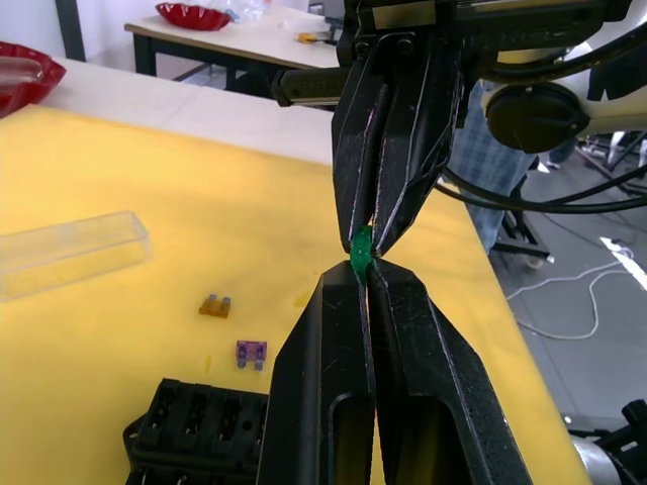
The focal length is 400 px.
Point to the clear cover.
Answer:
(68, 253)

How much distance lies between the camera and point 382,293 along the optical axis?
76mm

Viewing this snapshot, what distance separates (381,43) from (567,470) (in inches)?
10.01

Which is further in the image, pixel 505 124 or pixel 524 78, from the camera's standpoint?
pixel 505 124

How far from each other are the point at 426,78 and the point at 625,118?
0.21m

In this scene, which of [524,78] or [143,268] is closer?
[524,78]

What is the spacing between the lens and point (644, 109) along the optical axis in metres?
0.24

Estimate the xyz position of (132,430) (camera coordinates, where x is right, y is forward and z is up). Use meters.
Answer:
(-0.097, 0.200, -0.100)

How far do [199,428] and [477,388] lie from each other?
0.535ft

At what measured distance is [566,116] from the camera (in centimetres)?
24.3

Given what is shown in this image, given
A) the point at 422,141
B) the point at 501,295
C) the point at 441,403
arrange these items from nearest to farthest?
the point at 441,403 < the point at 422,141 < the point at 501,295

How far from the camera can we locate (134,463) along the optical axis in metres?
0.18

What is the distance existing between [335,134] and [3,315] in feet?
0.85

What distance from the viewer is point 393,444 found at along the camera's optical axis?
62mm

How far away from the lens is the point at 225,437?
184mm

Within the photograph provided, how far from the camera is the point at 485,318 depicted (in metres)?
0.32

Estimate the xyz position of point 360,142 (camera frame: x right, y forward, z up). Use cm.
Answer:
(1.0, 10.3, 2.4)

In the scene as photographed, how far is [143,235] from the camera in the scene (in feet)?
1.07
